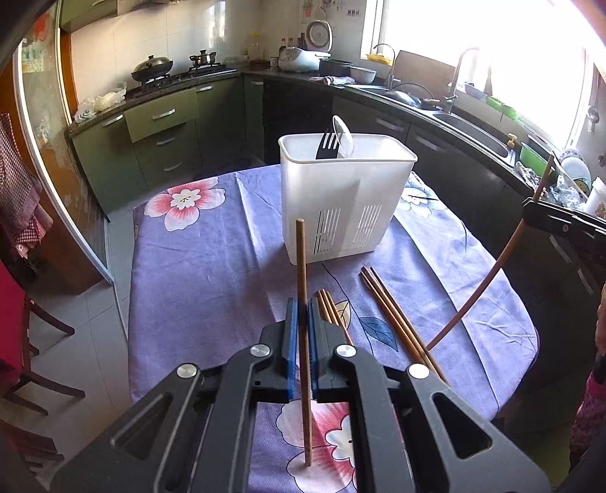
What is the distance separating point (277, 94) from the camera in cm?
116.2

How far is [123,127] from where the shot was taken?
38.97 inches

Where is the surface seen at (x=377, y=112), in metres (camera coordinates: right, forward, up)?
(0.300, 0.776, 0.540)

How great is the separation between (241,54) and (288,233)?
7.438 ft

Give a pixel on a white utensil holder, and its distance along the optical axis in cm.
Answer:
[341,212], 25.0 cm

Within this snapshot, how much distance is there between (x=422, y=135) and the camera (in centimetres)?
68.0

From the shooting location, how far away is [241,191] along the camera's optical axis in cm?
40.9

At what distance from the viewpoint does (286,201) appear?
24.3 cm

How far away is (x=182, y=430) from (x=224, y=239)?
312 millimetres

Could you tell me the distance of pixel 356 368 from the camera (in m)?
0.069

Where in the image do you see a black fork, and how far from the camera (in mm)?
(326, 146), 245 mm

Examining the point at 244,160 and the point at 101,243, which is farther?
the point at 244,160

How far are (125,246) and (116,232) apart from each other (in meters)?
0.208

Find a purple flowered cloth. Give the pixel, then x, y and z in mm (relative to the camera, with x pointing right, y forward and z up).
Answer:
(212,273), at (-119, 297, -34)

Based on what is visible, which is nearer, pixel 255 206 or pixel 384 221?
pixel 384 221

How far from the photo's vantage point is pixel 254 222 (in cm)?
36.4

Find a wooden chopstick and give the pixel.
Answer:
(302, 258)

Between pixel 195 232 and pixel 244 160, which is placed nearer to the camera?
pixel 195 232

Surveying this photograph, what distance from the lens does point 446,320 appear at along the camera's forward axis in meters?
0.263

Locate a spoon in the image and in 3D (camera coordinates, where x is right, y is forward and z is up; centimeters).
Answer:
(344, 137), at (4.8, 23.8, 12.5)

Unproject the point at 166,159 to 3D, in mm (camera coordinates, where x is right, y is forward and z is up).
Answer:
(-966, 1383, 634)

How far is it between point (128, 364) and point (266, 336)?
0.247 metres
